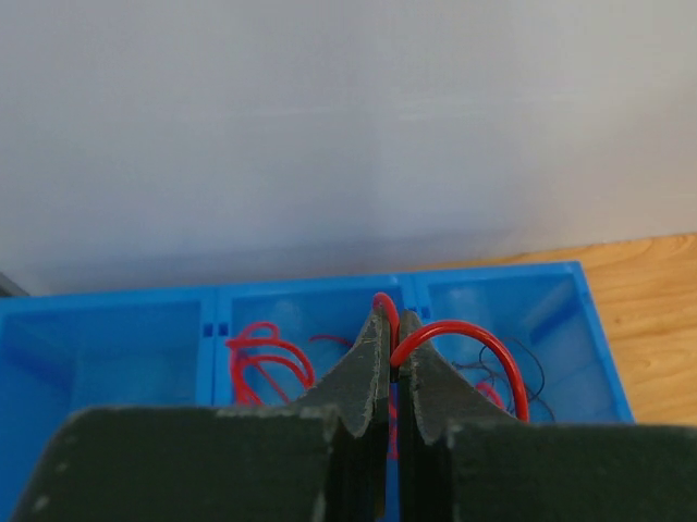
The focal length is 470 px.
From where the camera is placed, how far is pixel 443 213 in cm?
42.8

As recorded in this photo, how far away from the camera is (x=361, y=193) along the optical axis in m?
0.382

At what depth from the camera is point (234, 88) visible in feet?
0.911

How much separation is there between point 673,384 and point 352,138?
0.424 meters

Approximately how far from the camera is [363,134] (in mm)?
323

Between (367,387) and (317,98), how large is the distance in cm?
24.0

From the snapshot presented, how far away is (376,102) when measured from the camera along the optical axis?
0.300 metres

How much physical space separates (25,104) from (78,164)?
4.9 cm

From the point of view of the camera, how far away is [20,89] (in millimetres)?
261

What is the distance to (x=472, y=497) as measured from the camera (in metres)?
0.031

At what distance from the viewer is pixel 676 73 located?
0.310m

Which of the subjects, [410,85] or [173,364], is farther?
[173,364]

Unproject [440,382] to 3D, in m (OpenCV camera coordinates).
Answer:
(0.018, 0.023, 0.088)

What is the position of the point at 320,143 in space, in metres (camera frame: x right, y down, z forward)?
(-0.018, -0.080, 0.325)

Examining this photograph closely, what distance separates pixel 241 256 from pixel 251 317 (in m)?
0.072

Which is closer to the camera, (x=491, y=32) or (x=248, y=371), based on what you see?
(x=491, y=32)

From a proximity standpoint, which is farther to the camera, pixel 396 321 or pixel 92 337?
pixel 92 337
